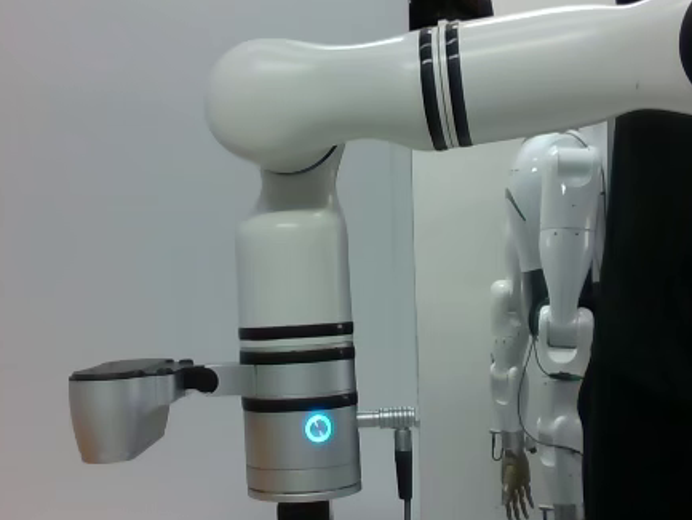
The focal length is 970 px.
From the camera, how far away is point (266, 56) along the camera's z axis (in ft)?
1.695

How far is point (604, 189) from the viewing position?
1910 mm

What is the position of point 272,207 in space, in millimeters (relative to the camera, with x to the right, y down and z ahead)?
(-42, -30, 552)

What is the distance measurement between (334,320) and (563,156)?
1441 millimetres

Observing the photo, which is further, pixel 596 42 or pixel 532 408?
pixel 532 408

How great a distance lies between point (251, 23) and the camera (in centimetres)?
79.6

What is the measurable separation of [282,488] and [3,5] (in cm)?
49.1

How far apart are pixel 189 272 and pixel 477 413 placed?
191.3 cm

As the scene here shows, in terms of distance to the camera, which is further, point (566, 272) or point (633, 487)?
point (566, 272)

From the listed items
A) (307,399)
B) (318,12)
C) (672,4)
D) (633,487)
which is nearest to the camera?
(672,4)

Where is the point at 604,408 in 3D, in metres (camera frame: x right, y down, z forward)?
(0.279, 0.161, 1.067)

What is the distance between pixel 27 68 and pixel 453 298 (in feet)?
6.238

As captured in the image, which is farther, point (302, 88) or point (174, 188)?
point (174, 188)

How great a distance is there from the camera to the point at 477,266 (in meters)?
2.593

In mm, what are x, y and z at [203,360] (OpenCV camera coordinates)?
(-120, 85, 815)

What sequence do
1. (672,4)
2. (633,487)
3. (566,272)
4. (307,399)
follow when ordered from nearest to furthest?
(672,4) → (307,399) → (633,487) → (566,272)

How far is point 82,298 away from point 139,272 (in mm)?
54

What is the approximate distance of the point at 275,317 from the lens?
540 millimetres

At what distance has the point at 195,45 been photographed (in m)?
0.799

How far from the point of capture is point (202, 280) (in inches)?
31.95

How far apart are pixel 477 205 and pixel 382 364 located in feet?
5.955

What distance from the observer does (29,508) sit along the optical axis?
0.826 metres

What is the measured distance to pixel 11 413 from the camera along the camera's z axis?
32.32 inches
